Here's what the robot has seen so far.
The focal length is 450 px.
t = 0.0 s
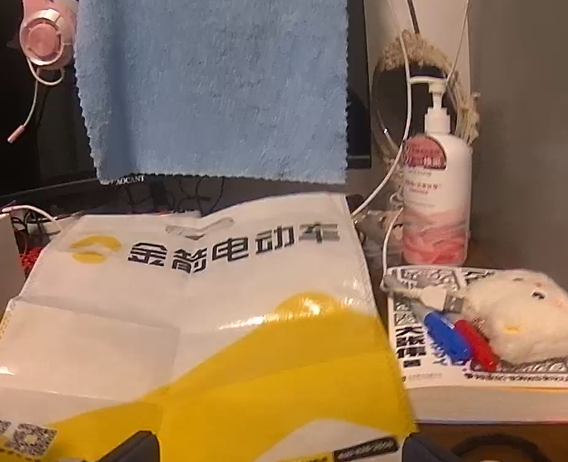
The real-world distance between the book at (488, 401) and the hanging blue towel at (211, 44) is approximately 462 mm.
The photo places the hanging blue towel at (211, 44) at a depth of 503 mm.
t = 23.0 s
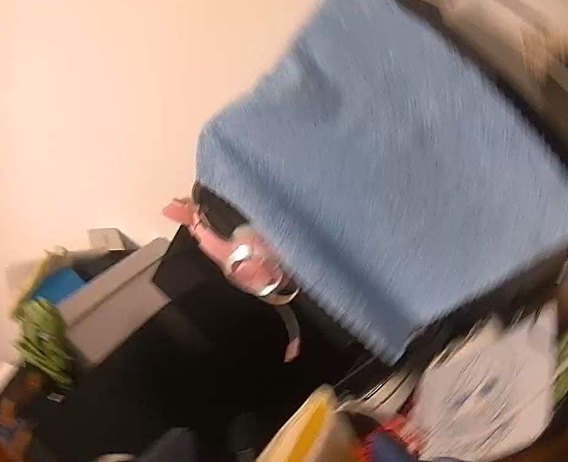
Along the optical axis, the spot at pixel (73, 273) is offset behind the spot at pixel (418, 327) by 252 mm.
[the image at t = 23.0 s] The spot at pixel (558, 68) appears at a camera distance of 398 mm.
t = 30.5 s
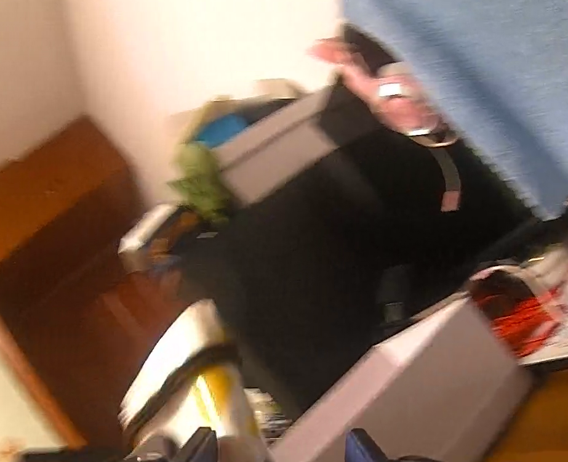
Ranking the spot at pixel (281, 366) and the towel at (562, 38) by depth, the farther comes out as the spot at pixel (281, 366).
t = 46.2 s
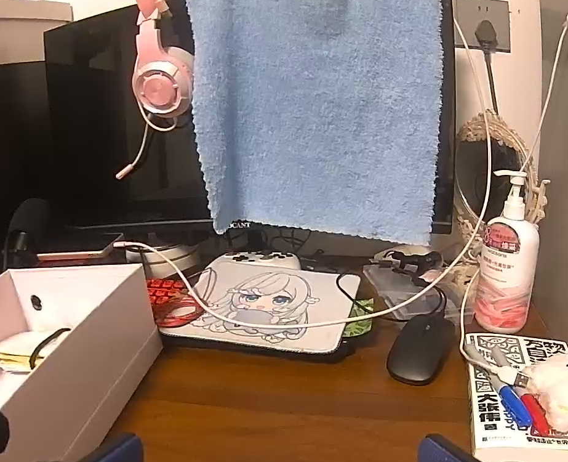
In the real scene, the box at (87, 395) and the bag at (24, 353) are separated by 175 mm, point to point.
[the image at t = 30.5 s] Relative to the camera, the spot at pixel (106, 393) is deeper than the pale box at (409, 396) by 1866 mm.
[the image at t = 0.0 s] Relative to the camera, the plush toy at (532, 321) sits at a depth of 237 mm.
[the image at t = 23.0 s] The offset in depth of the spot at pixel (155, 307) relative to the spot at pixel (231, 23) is 112 mm.
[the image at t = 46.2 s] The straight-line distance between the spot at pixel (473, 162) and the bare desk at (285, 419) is 448 mm.
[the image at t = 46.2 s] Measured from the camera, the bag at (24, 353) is 469 mm away.
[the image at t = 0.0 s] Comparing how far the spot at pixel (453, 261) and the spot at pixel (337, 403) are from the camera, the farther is the spot at pixel (453, 261).
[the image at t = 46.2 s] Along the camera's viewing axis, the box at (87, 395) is 360 mm out.
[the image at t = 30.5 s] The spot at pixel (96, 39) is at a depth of 1630 mm.
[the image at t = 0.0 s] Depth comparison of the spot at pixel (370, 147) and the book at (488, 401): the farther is the spot at pixel (370, 147).
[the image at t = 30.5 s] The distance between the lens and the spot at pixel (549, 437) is 282 mm.
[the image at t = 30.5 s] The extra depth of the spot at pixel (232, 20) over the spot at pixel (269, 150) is 202 mm.
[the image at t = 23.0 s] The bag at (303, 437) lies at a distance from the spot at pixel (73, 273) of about 742 mm.
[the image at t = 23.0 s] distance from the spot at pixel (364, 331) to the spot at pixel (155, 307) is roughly 423 mm
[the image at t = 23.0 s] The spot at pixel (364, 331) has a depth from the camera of 516 mm.
